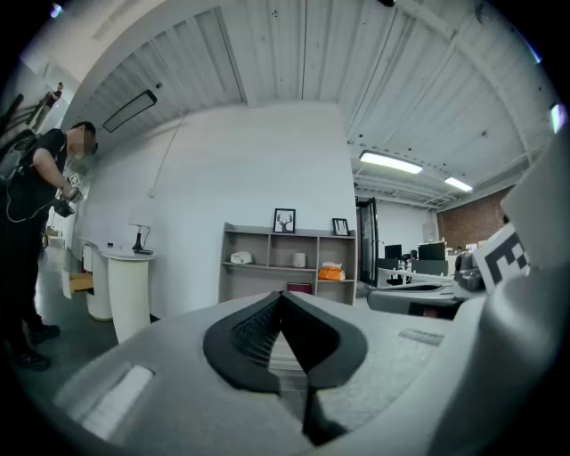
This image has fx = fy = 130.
* **measured depth of the point at (234, 142):** 1.13 m
* **range delta the point at (244, 140) minus the point at (284, 254):** 0.19 m
* **camera depth of the point at (388, 119):** 1.34 m
* **3D dist the point at (284, 254) to the point at (244, 140):** 1.12 m
